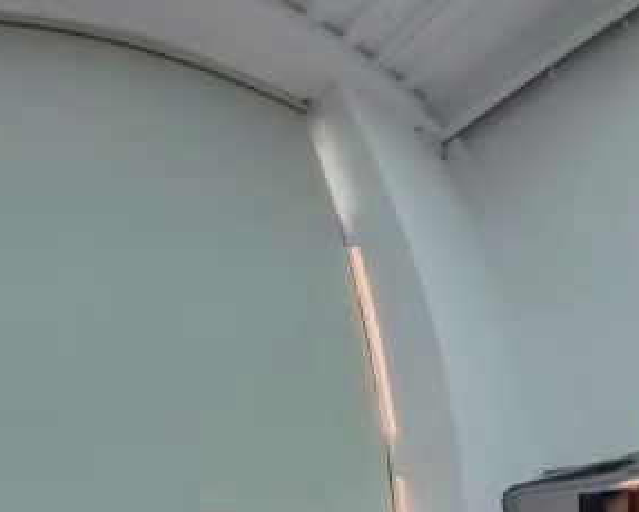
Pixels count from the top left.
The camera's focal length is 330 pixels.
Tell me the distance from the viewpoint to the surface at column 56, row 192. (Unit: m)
about 0.660 m
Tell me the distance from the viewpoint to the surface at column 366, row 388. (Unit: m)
about 1.057 m
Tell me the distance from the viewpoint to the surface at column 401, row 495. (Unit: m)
about 0.939 m
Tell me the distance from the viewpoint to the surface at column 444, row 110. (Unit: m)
about 2.338 m
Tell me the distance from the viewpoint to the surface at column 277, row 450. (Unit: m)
about 0.712 m
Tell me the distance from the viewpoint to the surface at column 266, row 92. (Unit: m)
about 1.595 m
